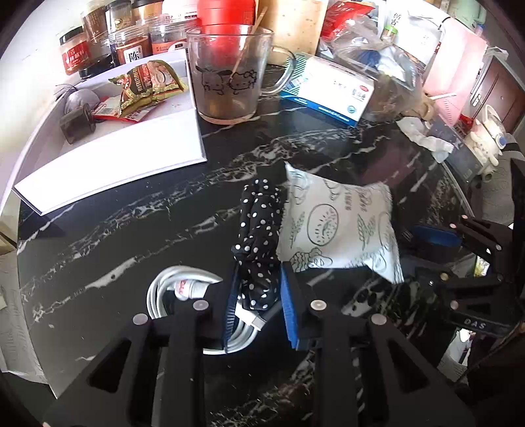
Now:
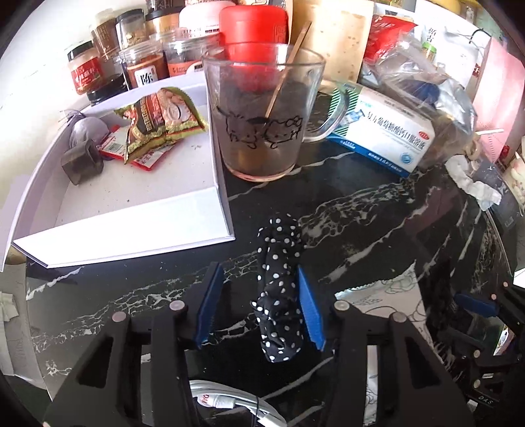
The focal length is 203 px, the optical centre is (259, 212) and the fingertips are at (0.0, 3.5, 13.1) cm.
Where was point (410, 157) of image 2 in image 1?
[354, 108]
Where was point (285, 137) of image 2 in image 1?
[244, 86]
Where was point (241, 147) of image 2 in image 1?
[212, 96]
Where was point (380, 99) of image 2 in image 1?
[326, 63]
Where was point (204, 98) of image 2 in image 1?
[183, 72]
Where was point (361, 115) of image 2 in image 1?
[310, 76]
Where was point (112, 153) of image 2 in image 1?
[104, 115]
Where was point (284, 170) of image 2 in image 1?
[245, 115]
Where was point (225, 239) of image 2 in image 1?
[199, 160]
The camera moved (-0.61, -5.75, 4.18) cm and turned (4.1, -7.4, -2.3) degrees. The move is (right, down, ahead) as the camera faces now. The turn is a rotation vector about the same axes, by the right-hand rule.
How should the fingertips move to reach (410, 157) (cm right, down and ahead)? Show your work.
Match in image 1: (354, 108)
Lens distortion: too large to triangulate
Depth by eye: about 17.3 cm
Right of the camera: about 16.8 cm
Down from the camera: about -6.0 cm
From the fingertips = (right, down, depth) - fingertips = (16.8, -6.0, 17.3) - (0.0, 3.5, 13.1) = (16.8, -9.5, 4.2) cm
Is that point where the fingertips would close? no
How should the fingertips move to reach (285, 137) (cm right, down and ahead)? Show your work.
Match in image 1: (244, 86)
Lens distortion: too large to triangulate
Depth by eye: about 13.8 cm
Right of the camera: about 1.9 cm
Down from the camera: about -5.3 cm
From the fingertips = (right, down, depth) - fingertips = (1.9, -5.3, 13.8) - (0.0, 3.5, 13.1) = (1.9, -8.8, 0.7) cm
Is that point where the fingertips would close? no
